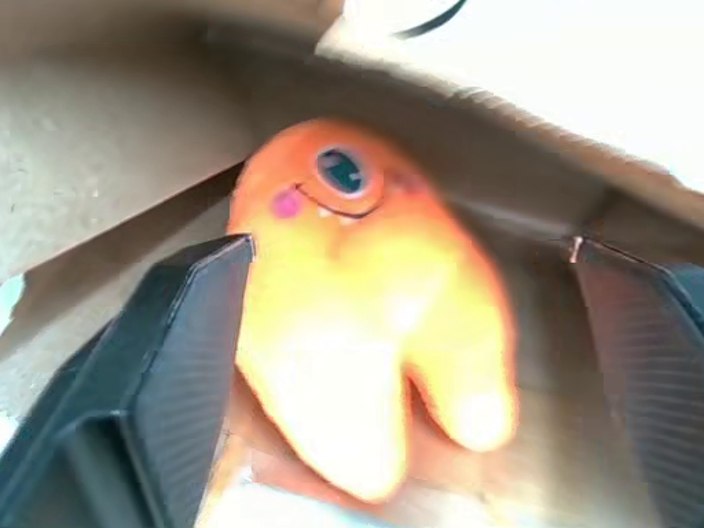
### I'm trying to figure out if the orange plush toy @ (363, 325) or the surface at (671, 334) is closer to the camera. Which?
surface at (671, 334)

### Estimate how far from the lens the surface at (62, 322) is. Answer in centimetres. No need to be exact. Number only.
17

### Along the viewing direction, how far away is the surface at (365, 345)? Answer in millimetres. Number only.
156

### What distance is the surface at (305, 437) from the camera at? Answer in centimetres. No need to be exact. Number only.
15

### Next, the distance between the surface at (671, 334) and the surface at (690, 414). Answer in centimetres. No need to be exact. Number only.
1

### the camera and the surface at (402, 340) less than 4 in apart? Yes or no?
No

